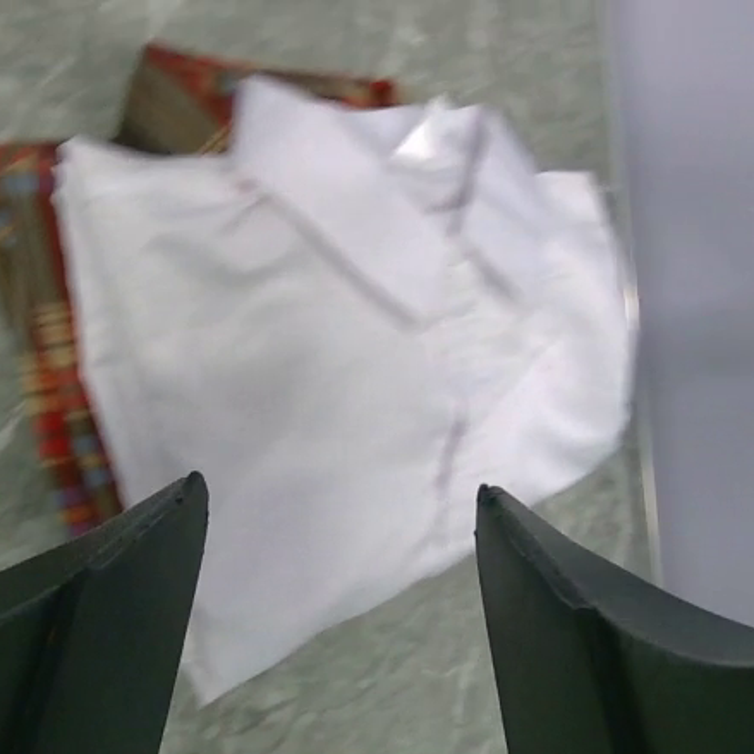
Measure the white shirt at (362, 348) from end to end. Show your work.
Physical size ≈ 22.6 cm
Edges: (269, 79), (439, 571)
Size in the image = √((439 − 269)² + (571 − 79)²) = 521 px
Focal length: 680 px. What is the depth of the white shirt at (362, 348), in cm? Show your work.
Distance = focal length × physical size / size in the image = 680 × 22.6 / 521 = 29.5 cm
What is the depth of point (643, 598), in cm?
8.6
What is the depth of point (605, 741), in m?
0.071
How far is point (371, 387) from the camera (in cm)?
28.9
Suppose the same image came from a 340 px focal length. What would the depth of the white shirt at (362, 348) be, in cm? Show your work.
Distance = focal length × physical size / size in the image = 340 × 22.6 / 521 = 14.7 cm
